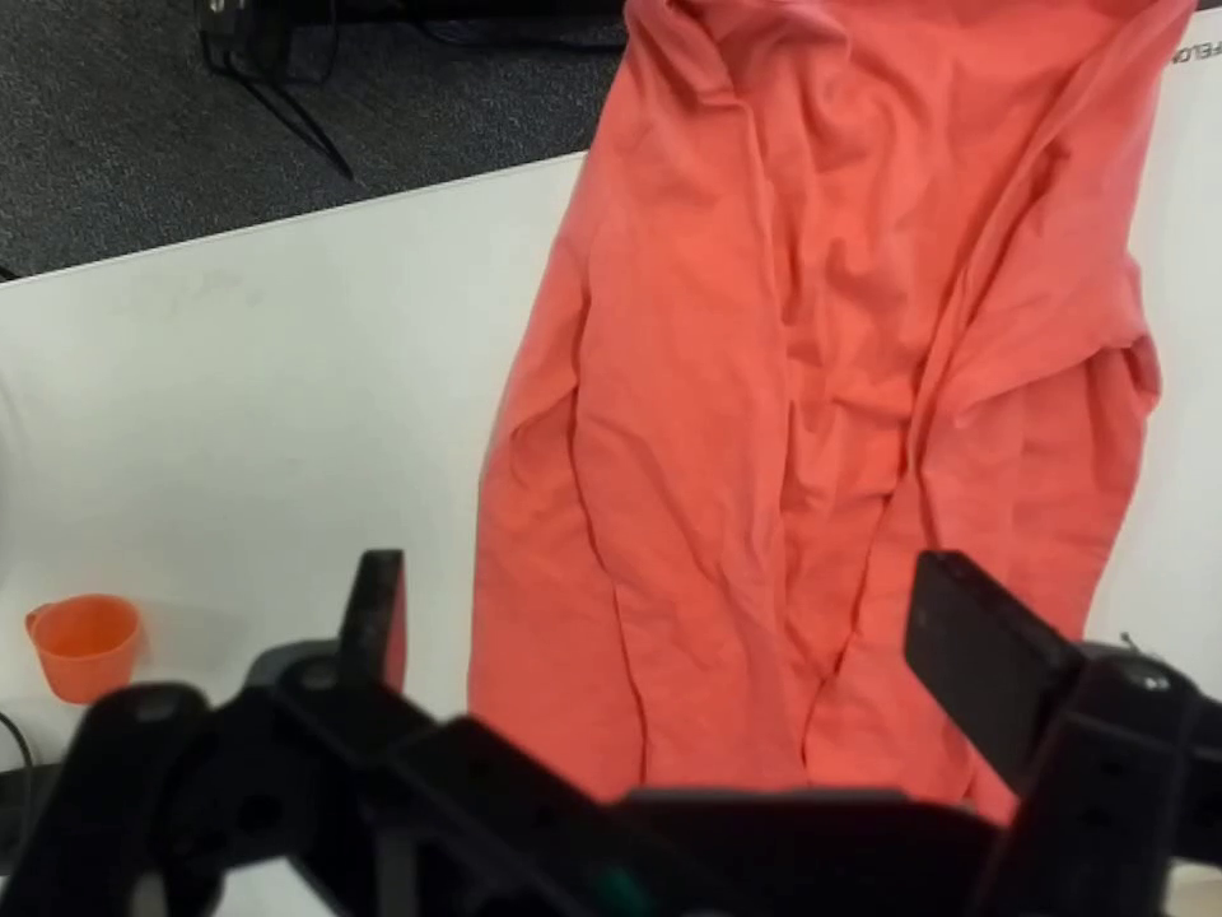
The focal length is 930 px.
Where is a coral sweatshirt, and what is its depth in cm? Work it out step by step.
Pixel: (826, 383)
Edges: (513, 364), (1147, 421)
Size in the image = √((1147 − 513)² + (421 − 364)²) = 637 px
Physical size ≈ 34.4 cm
Depth = focal length × physical size / size in the image = 930 × 34.4 / 637 = 50.2 cm
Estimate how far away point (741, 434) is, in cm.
50.8
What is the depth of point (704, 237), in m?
0.487
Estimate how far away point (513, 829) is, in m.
0.083
